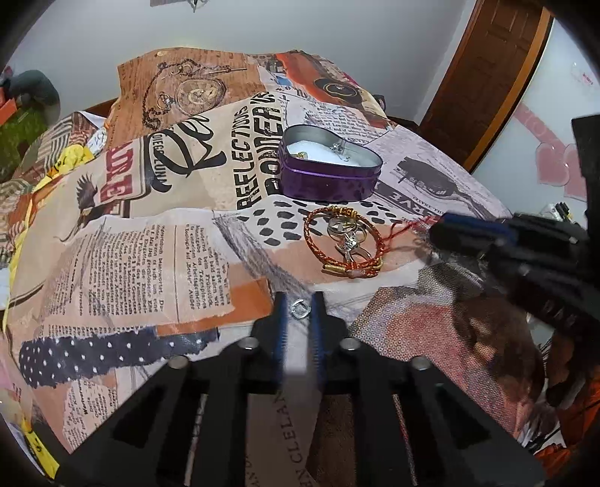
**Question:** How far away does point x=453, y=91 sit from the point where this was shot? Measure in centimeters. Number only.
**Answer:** 136.8

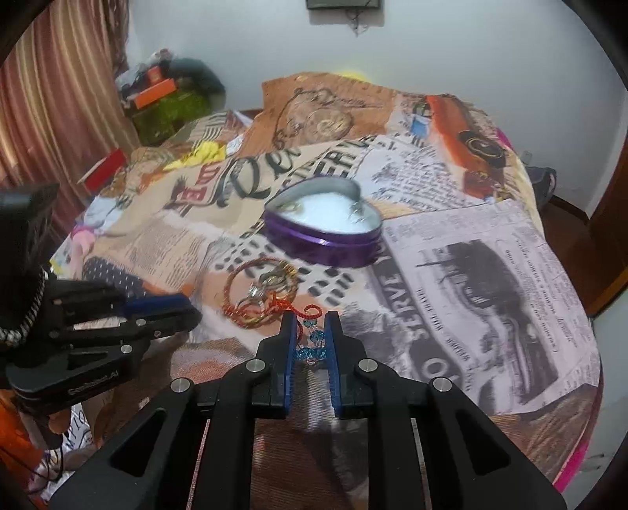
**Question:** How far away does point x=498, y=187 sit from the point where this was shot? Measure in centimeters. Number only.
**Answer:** 27.5

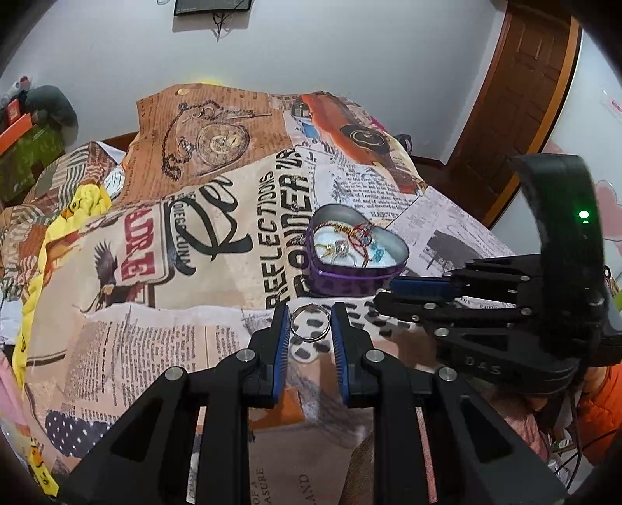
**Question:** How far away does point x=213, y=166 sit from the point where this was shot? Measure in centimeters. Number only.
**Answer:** 46.6

